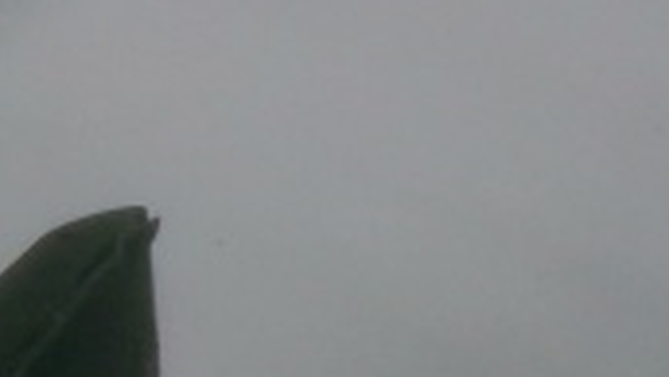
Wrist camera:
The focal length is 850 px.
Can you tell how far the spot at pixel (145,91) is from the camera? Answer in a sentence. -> In this image, the depth of the spot at pixel (145,91) is roughly 30.8 cm.
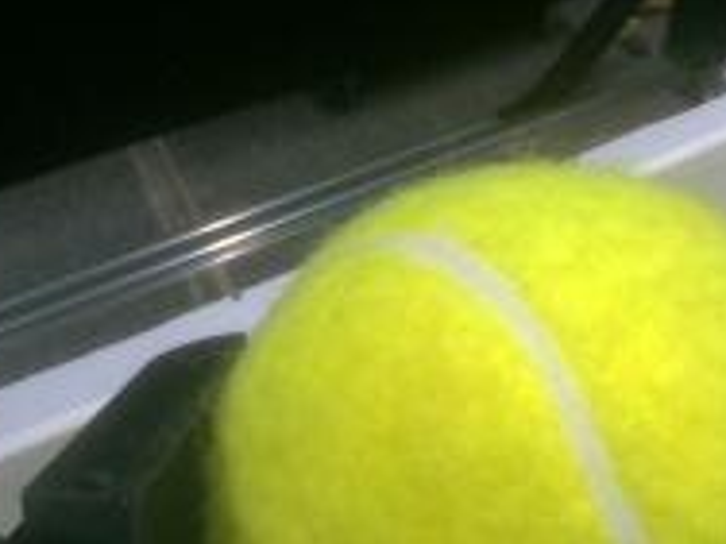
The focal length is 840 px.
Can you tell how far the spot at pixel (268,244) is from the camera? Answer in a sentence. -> In this image, the depth of the spot at pixel (268,244) is roughly 115.9 cm.
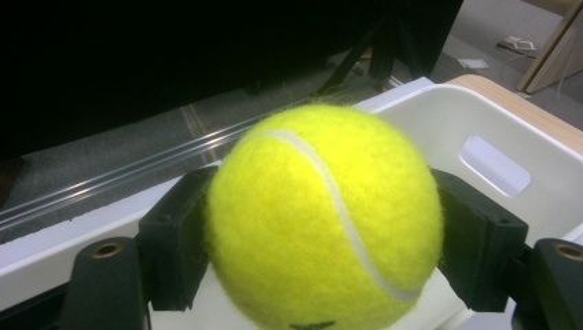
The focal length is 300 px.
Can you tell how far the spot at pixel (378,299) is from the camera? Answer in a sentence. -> In this image, the depth of the spot at pixel (378,299) is roughly 6.9 cm.
